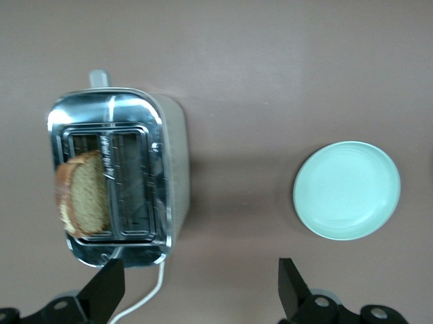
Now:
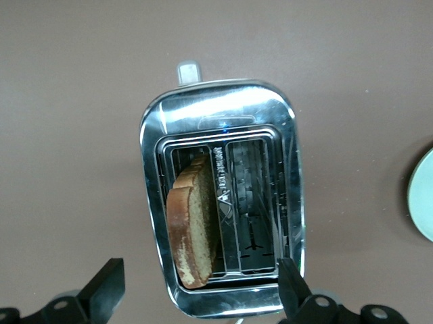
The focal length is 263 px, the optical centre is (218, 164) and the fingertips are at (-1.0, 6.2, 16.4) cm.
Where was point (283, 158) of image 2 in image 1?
[151, 147]
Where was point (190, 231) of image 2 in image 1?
[71, 193]
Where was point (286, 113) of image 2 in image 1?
[151, 115]
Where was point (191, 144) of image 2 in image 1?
[85, 132]
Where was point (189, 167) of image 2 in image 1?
[94, 150]
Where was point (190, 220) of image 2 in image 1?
[73, 185]
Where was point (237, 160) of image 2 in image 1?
[122, 147]
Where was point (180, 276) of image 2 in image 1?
[63, 225]
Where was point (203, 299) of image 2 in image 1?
[93, 251]
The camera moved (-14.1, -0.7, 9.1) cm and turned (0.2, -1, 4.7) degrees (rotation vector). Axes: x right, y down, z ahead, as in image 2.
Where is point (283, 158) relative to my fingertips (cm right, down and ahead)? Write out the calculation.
Same point in image 1: (151, 147)
Lens distortion: small
Without the rotation = (151, 147) rotated by (-0.2, 1, -4.7) degrees = (155, 153)
Shift in x = 155 - 283 = -128 px
Pixels from centre = 155 - 218 = -63 px
Depth = (focal length * move right - pixels from centre * move ahead) / shift = (263 * (-14.1) - (-63) * 9.1) / (-128) = (-3708.3 - (-573.3)) / (-128) = -3135 / (-128) = 24.5 cm
Right of the camera = (x - centre x) * depth / focal length = (283 - 218) * 24.5 / 263 = 6.1 cm
Down from the camera = (y - centre y) * depth / focal length = (158 - 164) * 24.5 / 263 = -0.6 cm
From the fingertips = (right, down, depth) - fingertips = (6.1, -0.6, 24.5) - (-1.0, 6.2, 16.4) = (7.1, -6.8, 8.1) cm
Between the fingers? no
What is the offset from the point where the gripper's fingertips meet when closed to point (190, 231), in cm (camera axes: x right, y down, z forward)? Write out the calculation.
Same point in image 1: (71, 193)
Lens distortion: small
Without the rotation = (71, 193) rotated by (-0.2, 1, -4.7) degrees = (80, 205)
Shift in x = 80 - 190 = -110 px
Pixels from centre = 80 - 218 = -138 px
Depth = (focal length * move right - pixels from centre * move ahead) / shift = (263 * (-14.1) - (-138) * 9.1) / (-110) = (-3708.3 - (-1255.8)) / (-110) = -2452.5 / (-110) = 22.3 cm
Right of the camera = (x - centre x) * depth / focal length = (190 - 218) * 22.3 / 263 = -2.4 cm
Down from the camera = (y - centre y) * depth / focal length = (231 - 164) * 22.3 / 263 = 5.7 cm
From the fingertips = (right, down, depth) - fingertips = (-2.4, 5.7, 22.3) - (-1.0, 6.2, 16.4) = (-1.4, -0.5, 5.9) cm
Between the fingers? no
